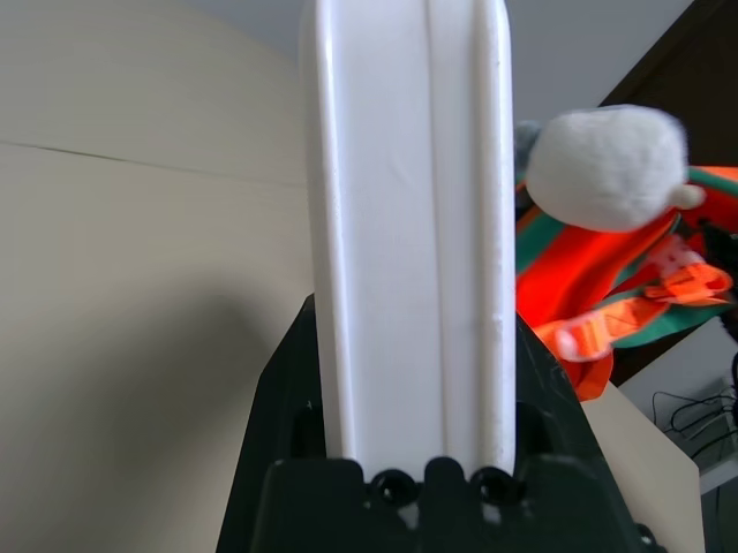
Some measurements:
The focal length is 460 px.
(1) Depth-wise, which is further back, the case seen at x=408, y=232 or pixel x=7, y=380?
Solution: From the camera's viewpoint, the farther of the case seen at x=408, y=232 and pixel x=7, y=380 is pixel x=7, y=380.
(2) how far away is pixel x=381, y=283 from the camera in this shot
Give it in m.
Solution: The depth of pixel x=381, y=283 is 0.061m.
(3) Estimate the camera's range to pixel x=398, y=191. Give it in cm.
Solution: Looking through the camera, pixel x=398, y=191 is about 6.0cm away.
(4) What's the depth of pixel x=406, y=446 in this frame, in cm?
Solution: The distance from the camera to pixel x=406, y=446 is 6.5cm.
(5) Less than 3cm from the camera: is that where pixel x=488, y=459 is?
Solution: no
